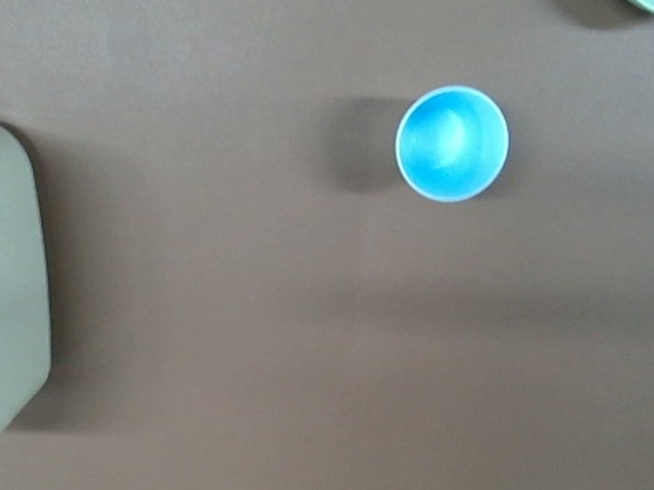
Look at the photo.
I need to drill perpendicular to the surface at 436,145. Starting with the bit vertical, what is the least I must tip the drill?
9°.
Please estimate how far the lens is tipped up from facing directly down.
13°.
